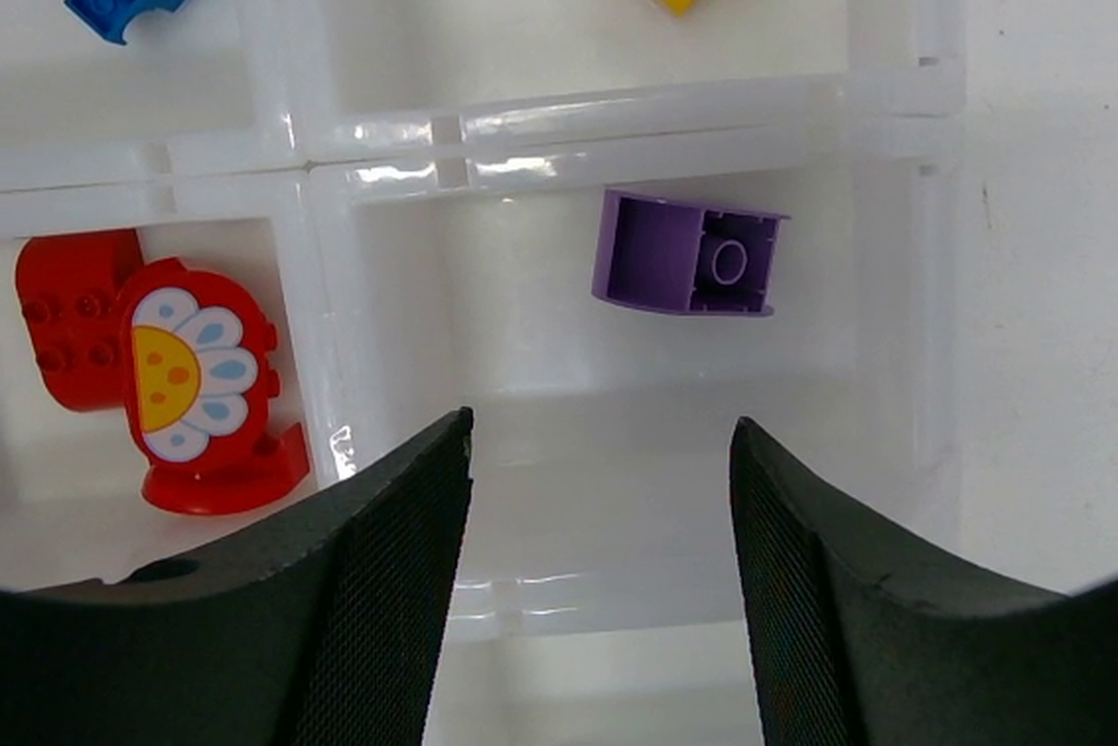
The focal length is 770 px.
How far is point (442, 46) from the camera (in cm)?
24.9
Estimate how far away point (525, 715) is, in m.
0.30
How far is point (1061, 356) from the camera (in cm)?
27.8
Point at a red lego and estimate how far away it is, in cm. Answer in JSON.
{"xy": [71, 277], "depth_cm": 24.3}
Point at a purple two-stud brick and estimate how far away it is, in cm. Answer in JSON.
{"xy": [673, 257], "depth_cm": 21.7}
